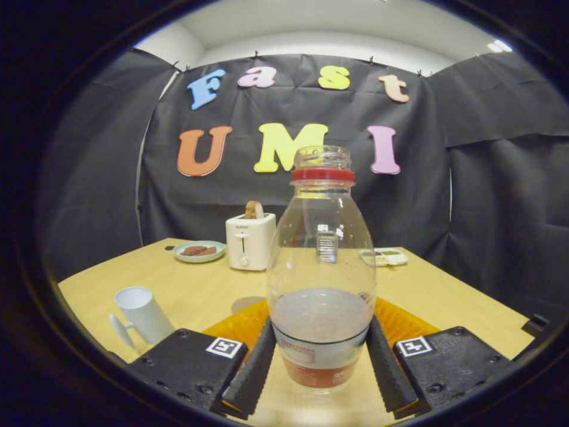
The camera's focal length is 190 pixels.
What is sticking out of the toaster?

A slice of bread

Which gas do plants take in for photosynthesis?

Plants take in carbon dioxide for photosynthesis.

Now determine: the point at (184, 284) or the point at (244, 323), which is farther from the camera?

The point at (184, 284).

In the actual world, the point at (244, 323) is how far from the point at (184, 284)?

About 39.5 centimeters.

What's the camera's distance to the juice bottle at (320, 266)?

About 7.7 centimeters.

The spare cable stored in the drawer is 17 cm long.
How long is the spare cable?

The spare cable is 17 cm long.

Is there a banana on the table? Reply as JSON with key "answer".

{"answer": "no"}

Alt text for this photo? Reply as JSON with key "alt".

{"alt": "A gripper around a clear bottle on a table, with colorful letters on a black cloth behind"}

